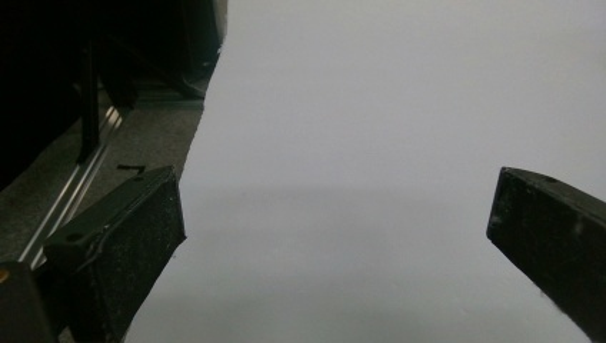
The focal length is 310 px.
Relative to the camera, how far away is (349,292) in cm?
14.6

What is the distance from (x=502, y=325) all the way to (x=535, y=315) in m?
0.02

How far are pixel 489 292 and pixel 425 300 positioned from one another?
3.2cm

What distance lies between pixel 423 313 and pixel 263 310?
2.88 inches

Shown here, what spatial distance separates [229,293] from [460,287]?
0.363 ft

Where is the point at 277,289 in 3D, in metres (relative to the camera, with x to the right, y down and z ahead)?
(-0.012, 0.056, 0.147)

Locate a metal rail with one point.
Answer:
[75,196]

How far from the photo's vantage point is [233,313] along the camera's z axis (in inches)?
5.51

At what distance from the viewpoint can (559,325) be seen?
5.44 inches

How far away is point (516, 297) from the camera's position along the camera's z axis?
0.14m

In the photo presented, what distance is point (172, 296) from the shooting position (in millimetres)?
144

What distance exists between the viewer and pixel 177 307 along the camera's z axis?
14.1 cm

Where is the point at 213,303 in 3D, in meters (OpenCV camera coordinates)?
(-0.041, 0.061, 0.143)

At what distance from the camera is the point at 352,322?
0.452 ft

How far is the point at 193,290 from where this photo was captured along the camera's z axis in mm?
146
